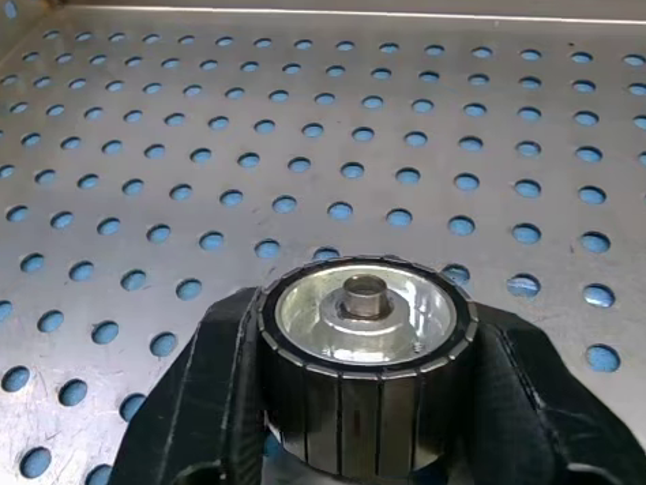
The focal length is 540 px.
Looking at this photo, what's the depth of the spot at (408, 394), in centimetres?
7.6 cm
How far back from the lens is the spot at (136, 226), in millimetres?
154 mm
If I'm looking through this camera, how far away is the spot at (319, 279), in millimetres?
96 mm
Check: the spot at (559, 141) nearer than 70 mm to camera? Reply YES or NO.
NO
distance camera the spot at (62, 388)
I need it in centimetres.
12.0 cm
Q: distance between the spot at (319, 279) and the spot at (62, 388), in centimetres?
7.1 cm
